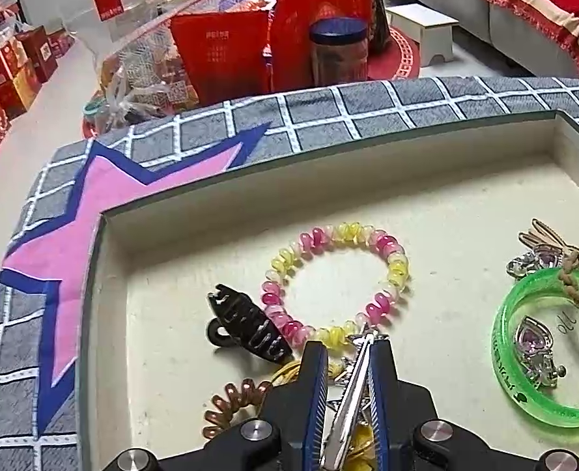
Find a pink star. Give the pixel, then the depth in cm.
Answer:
[84,221], 25.6 cm

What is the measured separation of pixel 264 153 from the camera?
277mm

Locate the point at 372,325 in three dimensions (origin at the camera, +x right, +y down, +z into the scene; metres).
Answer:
(0.035, 0.038, 0.165)

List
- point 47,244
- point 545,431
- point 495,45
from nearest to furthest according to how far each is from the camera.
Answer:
point 545,431 < point 47,244 < point 495,45

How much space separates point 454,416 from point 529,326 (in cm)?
5.2

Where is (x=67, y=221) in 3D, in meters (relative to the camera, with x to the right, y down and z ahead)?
(-0.161, -0.011, 0.259)

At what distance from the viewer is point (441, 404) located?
14.1cm

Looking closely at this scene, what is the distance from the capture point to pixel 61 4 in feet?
11.081

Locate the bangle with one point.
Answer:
(567, 413)

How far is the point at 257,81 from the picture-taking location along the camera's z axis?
58.8cm

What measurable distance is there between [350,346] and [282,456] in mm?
94

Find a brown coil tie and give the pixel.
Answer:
[230,404]

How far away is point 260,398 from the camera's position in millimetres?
145

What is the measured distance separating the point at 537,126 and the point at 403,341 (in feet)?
0.560

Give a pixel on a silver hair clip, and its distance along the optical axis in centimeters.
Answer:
(349,404), 13.4 centimeters

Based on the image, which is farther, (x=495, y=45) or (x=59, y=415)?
(x=495, y=45)

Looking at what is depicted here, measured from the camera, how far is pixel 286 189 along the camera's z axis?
213 millimetres

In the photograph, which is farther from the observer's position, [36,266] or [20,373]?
[36,266]

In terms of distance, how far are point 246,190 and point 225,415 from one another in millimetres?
114

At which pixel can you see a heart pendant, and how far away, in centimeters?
(535, 335), 14.5 centimeters

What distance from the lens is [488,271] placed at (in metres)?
0.179

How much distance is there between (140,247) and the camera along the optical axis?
0.214m
